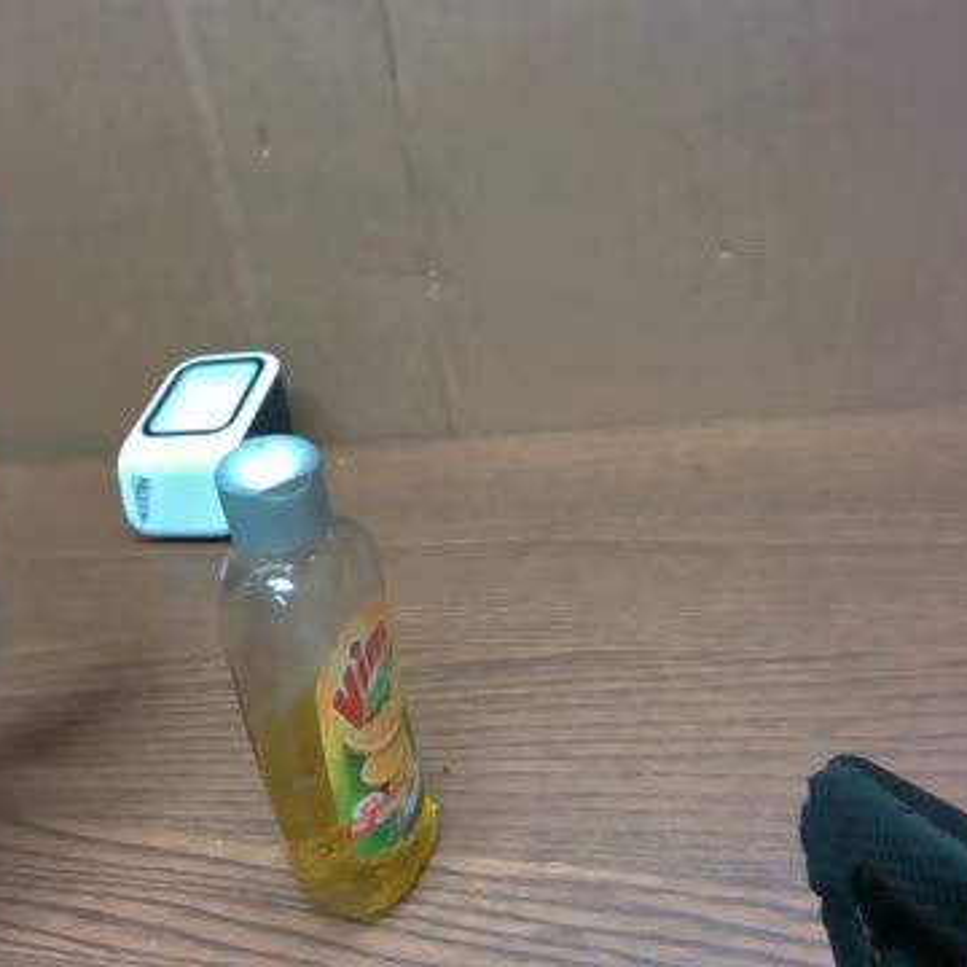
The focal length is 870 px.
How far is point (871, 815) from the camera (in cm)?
8.3
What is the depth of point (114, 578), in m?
0.548
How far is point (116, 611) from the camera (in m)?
0.509
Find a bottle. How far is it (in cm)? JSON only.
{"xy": [307, 640], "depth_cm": 25.5}
